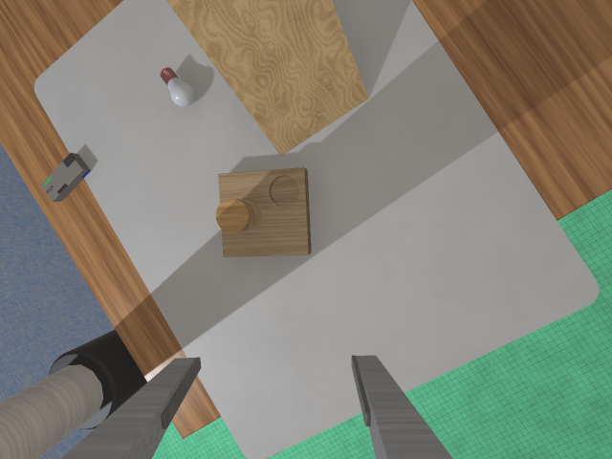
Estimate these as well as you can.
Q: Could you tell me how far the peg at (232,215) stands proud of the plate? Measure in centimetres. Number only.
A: 3
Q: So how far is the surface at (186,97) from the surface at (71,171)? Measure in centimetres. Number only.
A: 16
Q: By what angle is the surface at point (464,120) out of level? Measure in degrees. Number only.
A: 0
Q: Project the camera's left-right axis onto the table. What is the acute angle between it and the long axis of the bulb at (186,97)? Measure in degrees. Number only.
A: 52
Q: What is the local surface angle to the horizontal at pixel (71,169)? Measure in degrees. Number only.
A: 0
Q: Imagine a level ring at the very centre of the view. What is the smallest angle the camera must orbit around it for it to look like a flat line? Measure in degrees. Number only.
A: 80
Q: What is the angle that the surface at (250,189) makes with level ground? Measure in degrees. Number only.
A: 0
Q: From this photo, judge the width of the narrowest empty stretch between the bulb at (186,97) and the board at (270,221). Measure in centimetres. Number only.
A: 8
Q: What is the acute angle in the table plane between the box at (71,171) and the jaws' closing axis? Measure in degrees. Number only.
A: 38
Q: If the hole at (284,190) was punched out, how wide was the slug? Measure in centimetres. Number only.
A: 3
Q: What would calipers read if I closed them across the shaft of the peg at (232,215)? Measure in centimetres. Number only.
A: 3
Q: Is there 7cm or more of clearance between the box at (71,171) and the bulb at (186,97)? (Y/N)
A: Y
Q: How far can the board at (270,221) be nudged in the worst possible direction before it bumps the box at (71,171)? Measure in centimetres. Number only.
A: 16
